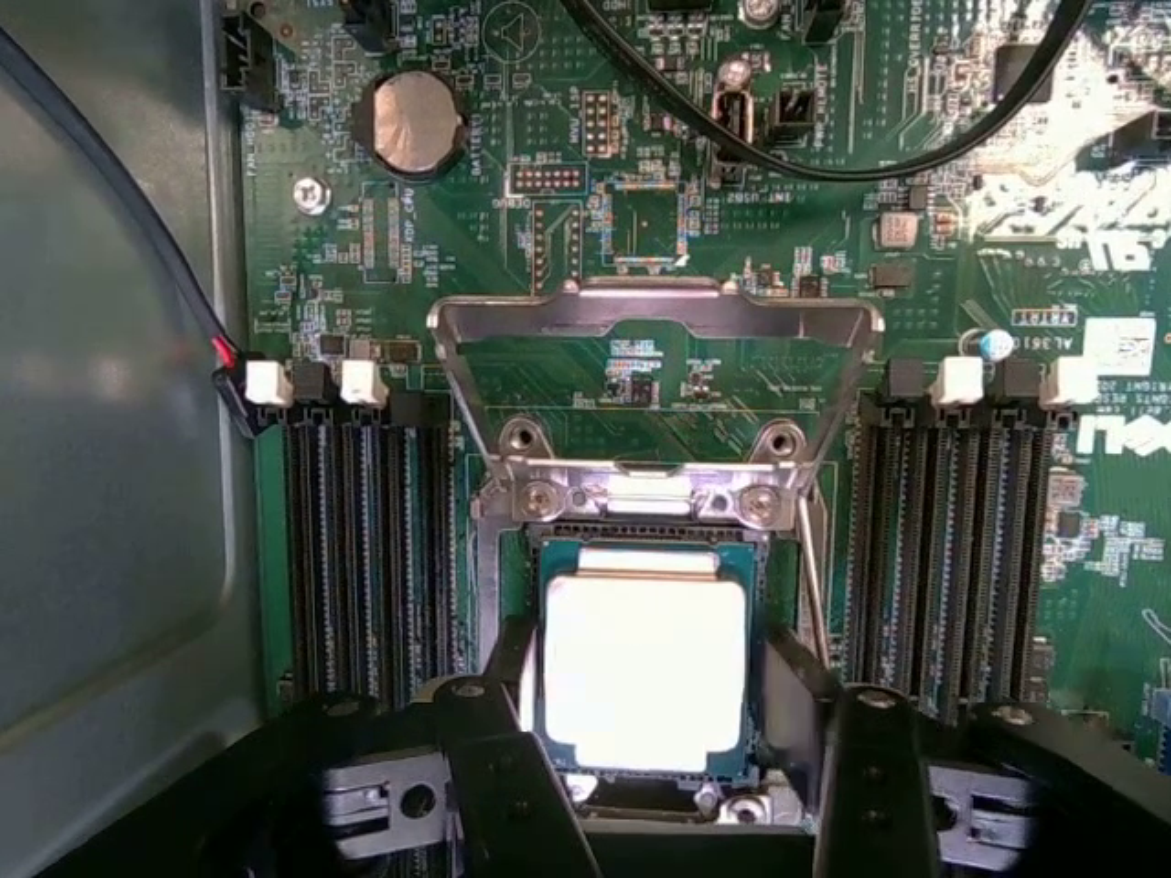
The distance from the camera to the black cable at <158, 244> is 13.6 centimetres.
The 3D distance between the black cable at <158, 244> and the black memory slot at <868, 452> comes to 14.7 centimetres.
